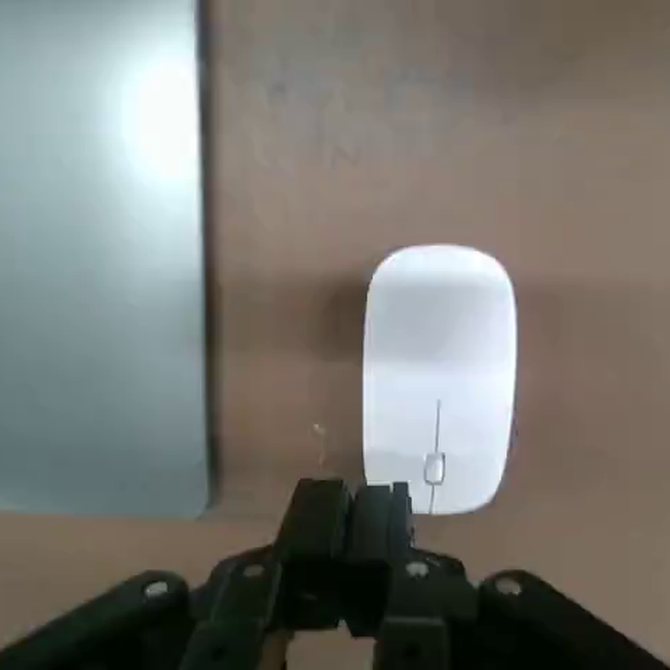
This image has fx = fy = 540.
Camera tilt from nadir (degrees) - 12 degrees
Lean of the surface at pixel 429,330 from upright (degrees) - 86 degrees
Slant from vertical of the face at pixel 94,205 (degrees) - 90 degrees
